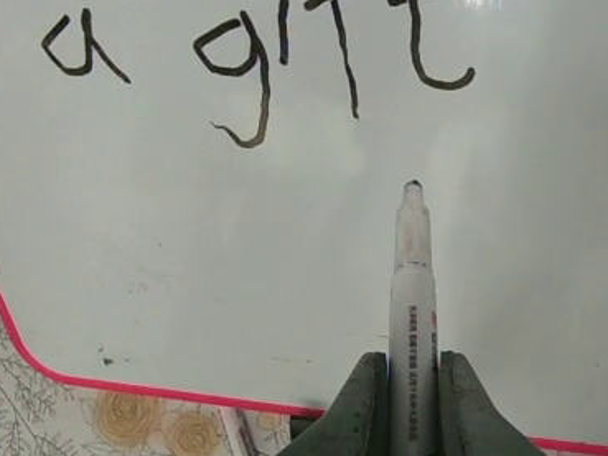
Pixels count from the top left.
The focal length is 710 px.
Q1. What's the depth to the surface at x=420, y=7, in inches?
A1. 8.9

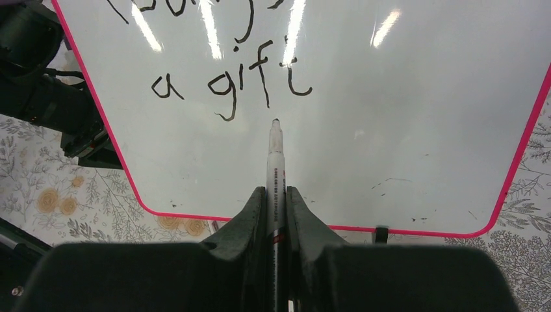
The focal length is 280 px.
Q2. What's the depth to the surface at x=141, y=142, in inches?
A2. 12.8

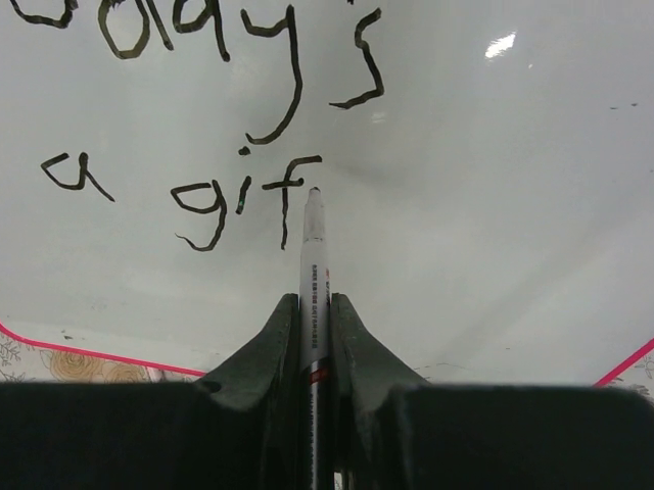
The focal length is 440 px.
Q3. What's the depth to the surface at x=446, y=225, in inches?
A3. 8.3

